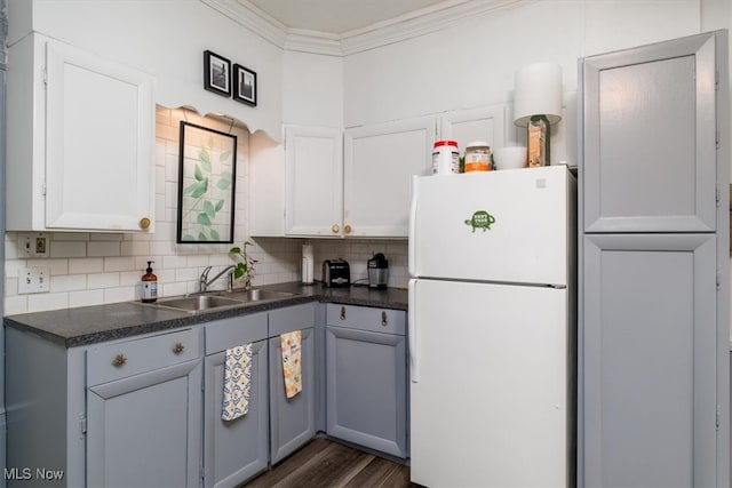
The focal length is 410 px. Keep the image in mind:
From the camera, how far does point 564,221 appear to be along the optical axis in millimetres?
1647

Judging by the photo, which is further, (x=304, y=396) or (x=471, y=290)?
(x=304, y=396)

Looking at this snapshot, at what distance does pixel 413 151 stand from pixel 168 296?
168 cm

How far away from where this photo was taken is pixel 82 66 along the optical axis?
1.67 m

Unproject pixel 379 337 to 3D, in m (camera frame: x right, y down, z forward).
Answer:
(0.07, 0.52, 2.29)

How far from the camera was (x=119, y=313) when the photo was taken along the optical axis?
1.82 meters

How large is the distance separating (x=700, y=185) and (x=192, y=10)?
2.50 meters

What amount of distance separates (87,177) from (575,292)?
7.13 ft

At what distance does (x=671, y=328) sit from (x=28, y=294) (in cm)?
265

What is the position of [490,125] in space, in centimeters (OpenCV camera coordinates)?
(70, -68, 235)

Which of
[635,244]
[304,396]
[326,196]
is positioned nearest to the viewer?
[635,244]

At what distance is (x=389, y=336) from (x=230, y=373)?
32.9 inches

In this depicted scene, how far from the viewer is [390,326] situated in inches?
88.9

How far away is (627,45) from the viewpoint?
79.6 inches

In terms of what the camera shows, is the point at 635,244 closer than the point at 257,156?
Yes

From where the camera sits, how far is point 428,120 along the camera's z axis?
2.53 metres

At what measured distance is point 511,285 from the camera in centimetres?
177

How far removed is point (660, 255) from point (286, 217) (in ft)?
6.73

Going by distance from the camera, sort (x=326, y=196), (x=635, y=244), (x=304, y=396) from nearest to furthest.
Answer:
(x=635, y=244) < (x=304, y=396) < (x=326, y=196)

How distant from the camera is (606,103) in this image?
1.70m

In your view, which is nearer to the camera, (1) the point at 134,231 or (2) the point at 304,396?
(1) the point at 134,231

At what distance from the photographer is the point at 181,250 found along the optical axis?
2426 mm

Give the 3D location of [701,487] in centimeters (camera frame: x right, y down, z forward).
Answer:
(129, 94, 159)
